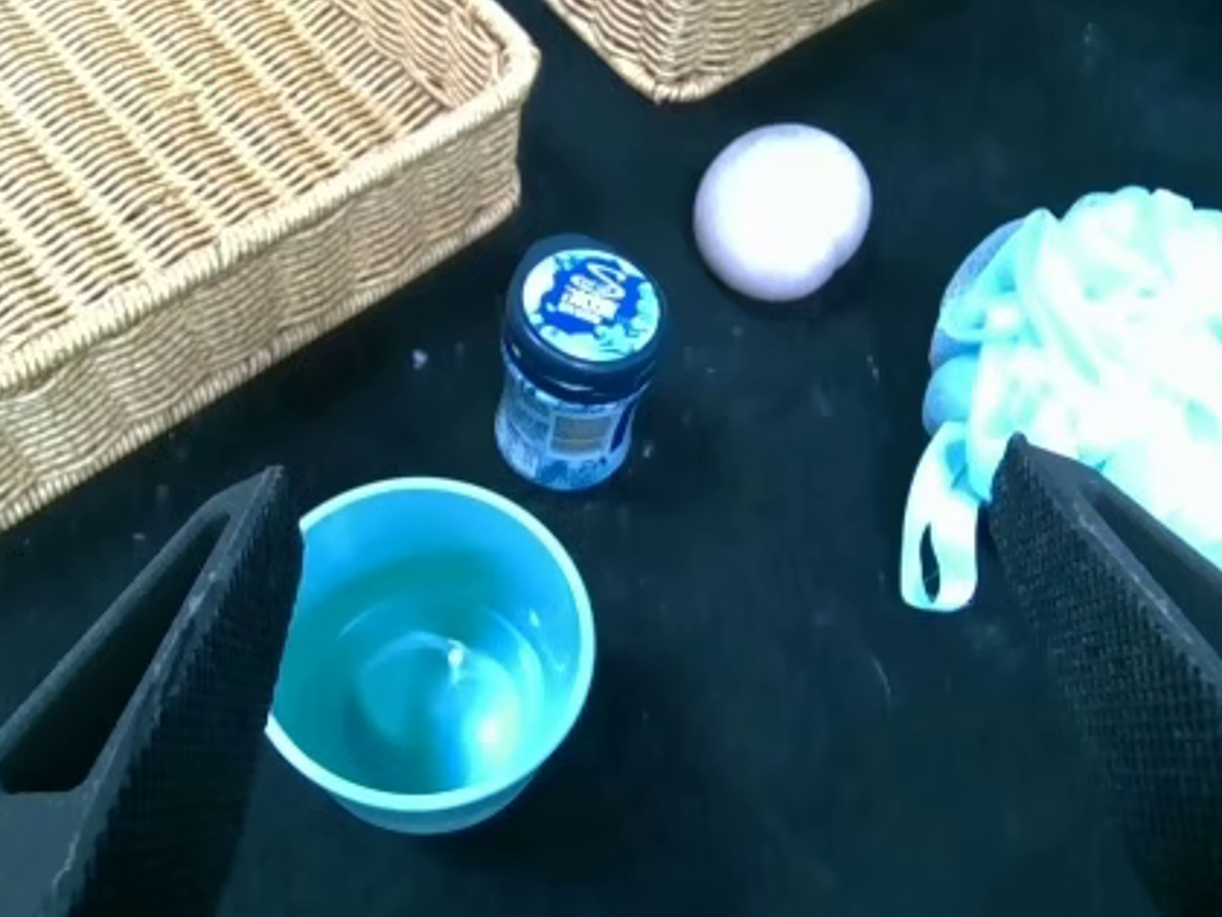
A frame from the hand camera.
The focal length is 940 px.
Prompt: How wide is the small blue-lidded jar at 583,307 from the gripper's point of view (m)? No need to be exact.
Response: Looks like 0.04 metres.

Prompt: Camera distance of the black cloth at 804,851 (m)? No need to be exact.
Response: That's 0.29 metres.

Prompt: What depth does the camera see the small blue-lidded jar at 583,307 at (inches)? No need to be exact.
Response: Around 11 inches.

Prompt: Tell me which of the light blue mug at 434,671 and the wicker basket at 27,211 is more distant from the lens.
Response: The wicker basket sits farther back.

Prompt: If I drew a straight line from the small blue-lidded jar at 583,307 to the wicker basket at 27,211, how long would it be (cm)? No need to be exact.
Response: It comes to 23 centimetres.

